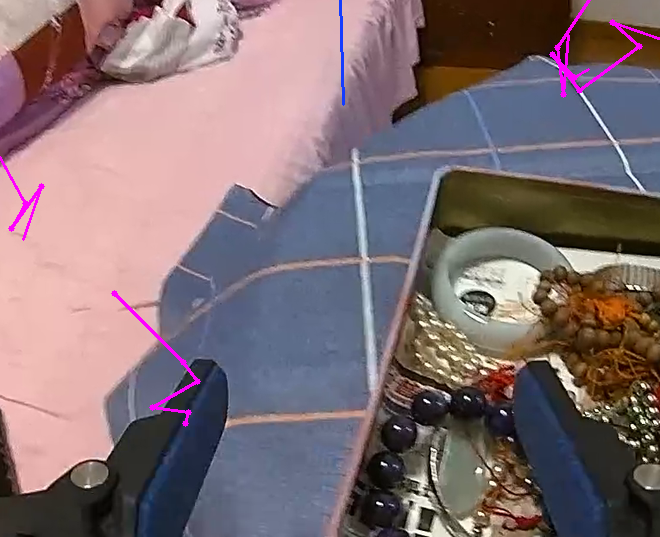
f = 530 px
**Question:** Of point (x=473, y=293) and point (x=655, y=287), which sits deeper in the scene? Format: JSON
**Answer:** {"answer": "point (x=473, y=293)"}

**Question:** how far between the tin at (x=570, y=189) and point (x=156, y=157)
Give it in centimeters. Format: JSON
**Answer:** {"answer_cm": 55.9}

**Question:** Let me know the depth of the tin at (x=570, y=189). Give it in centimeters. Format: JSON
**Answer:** {"answer_cm": 24.3}

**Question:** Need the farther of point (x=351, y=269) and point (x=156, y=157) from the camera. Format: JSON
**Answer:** {"answer": "point (x=156, y=157)"}

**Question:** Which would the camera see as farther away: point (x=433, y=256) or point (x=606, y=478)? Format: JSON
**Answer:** {"answer": "point (x=433, y=256)"}

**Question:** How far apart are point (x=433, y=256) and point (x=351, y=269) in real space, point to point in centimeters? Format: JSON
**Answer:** {"answer_cm": 4.2}

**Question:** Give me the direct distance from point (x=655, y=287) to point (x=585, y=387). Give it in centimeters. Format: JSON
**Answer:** {"answer_cm": 5.4}

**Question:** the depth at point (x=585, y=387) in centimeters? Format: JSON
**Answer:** {"answer_cm": 20.4}

